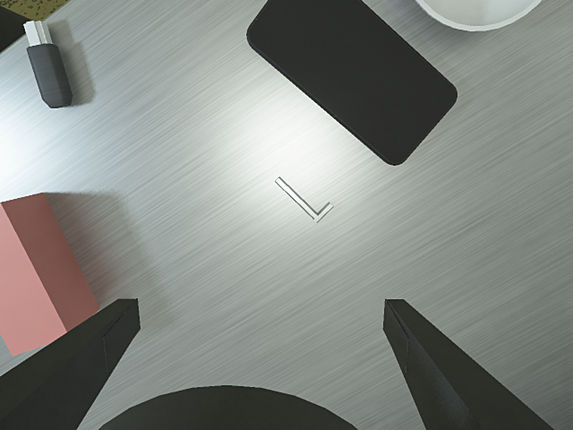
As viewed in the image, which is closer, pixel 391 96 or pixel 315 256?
pixel 391 96

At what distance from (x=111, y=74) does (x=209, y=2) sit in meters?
0.08

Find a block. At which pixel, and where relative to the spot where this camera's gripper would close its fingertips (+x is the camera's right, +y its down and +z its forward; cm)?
(38,277), offset (-15.3, -0.1, 8.7)

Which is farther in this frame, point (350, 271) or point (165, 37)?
point (350, 271)

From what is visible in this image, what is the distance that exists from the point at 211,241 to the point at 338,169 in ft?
0.36

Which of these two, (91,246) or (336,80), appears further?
(91,246)

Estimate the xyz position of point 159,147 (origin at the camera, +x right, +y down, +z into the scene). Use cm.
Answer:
(-9.2, -4.9, 27.6)

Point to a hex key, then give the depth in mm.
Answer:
[303, 202], 279 mm

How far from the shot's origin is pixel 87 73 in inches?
10.44

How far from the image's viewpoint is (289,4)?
0.25 m

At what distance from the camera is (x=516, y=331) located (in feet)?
1.01

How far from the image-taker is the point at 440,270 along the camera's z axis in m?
0.30

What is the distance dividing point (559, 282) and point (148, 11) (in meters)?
0.36

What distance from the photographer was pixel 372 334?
30.7 cm

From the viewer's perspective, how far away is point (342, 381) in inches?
12.43

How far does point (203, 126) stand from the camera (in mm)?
273

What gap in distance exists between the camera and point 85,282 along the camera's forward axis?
0.967 feet

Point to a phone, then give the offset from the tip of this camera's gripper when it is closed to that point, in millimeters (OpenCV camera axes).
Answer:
(354, 71), offset (57, -140, 94)

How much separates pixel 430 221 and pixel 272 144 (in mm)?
132

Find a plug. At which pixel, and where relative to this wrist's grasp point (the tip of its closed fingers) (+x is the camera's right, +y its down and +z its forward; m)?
(47, 66), offset (-0.147, -0.141, 0.088)

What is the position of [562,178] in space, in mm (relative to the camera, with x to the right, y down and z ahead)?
(205, -27, 281)
